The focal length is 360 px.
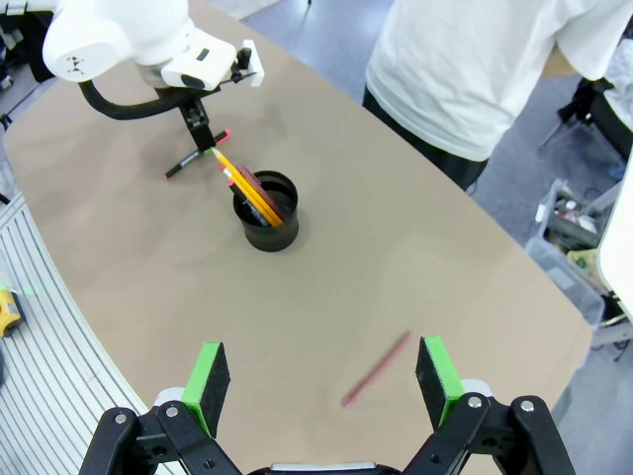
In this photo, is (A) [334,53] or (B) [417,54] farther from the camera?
(A) [334,53]

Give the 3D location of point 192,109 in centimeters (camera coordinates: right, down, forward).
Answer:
(-17.7, -19.5, 46.6)

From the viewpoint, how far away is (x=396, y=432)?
45.1 cm

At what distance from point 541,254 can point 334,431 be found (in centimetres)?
138.8

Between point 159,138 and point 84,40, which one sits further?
point 159,138

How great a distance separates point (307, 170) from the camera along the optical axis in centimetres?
57.5

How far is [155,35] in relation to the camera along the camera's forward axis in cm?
31.5

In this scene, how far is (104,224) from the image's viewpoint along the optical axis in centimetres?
53.3

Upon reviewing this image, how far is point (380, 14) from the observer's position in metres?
2.104

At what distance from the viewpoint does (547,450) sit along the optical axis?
0.066 m

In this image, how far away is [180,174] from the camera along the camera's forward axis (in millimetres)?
566

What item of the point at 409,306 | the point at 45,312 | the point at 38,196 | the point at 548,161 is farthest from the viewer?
the point at 548,161

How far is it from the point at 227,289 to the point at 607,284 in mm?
699

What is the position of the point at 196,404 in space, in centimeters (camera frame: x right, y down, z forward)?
(-3.8, 5.0, 10.2)

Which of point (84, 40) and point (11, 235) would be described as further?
point (11, 235)

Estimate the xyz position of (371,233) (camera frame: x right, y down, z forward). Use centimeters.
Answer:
(8.4, -2.0, 54.4)

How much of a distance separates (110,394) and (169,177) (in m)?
0.426

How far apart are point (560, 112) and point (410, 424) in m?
2.284

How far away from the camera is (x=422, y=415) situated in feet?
1.505

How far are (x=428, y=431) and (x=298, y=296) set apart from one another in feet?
0.906

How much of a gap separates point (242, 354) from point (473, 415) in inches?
17.09

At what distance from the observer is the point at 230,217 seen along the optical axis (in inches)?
21.45

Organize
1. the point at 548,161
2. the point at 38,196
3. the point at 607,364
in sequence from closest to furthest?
the point at 38,196 → the point at 607,364 → the point at 548,161
